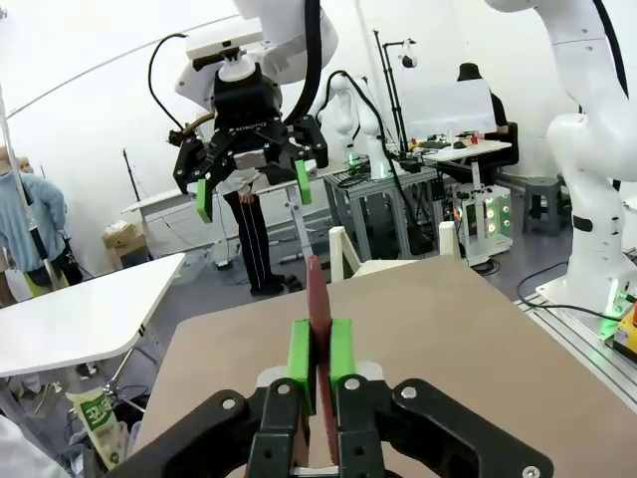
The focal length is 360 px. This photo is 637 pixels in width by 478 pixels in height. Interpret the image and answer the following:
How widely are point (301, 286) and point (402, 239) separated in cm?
88.7

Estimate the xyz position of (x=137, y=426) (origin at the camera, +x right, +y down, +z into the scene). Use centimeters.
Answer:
(-89.6, 87.0, 144.8)

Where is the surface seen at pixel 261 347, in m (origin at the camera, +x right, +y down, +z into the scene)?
(-0.101, 0.165, 0.582)

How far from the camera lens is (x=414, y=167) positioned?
7.529 ft

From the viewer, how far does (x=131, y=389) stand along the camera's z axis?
74.52 inches

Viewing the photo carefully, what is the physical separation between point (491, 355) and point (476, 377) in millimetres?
49

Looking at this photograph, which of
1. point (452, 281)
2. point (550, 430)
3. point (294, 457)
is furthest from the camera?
point (452, 281)

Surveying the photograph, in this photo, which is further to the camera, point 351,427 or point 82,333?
point 82,333

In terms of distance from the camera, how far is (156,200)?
3.179 m

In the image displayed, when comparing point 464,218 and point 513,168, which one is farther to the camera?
point 513,168

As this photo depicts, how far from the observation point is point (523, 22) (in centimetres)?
246.4

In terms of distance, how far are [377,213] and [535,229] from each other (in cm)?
141.3

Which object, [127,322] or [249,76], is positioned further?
[127,322]

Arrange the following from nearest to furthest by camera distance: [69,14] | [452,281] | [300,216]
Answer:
[452,281]
[300,216]
[69,14]

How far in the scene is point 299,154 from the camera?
0.346 m

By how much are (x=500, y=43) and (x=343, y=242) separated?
10.207 ft

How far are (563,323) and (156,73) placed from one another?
13.401 feet

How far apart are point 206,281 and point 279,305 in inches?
113.08

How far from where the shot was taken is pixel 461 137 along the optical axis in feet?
7.570

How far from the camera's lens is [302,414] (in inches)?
4.00

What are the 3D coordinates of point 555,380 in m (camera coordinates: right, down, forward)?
(0.285, 0.162, 0.355)

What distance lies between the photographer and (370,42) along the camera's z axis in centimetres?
342.6

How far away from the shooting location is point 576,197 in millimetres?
556
